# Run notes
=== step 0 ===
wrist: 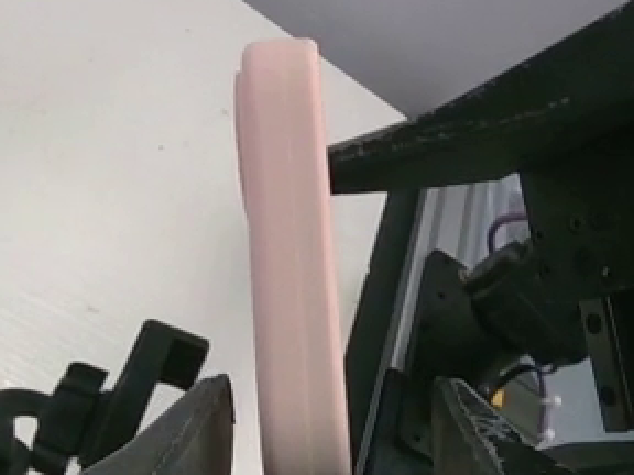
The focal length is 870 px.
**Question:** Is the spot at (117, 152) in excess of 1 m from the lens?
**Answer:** no

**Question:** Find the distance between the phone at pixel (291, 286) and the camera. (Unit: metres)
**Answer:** 0.130 m

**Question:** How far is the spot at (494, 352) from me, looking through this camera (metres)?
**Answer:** 0.606 m

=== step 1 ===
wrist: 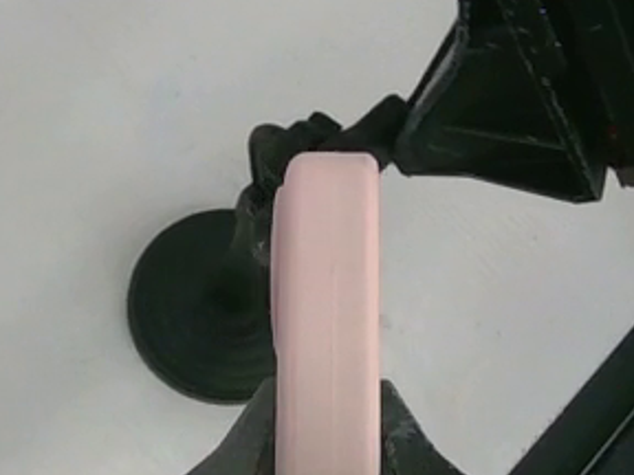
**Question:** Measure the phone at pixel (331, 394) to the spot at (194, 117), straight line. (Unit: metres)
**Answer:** 0.442 m

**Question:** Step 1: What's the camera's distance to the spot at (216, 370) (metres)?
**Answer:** 0.461 m

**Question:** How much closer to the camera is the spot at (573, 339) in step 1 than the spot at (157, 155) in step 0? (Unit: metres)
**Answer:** 0.091 m

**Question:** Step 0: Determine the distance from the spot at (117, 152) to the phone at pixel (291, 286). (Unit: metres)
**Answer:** 0.492 m

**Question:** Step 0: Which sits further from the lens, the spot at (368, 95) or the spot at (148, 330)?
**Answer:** the spot at (368, 95)

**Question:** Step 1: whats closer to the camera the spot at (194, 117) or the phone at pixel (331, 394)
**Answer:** the phone at pixel (331, 394)

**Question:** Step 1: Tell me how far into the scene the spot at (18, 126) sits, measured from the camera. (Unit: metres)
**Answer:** 0.504 m

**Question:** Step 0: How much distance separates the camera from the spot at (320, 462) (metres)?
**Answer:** 0.128 m

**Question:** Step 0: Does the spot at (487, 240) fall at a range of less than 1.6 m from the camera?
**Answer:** yes

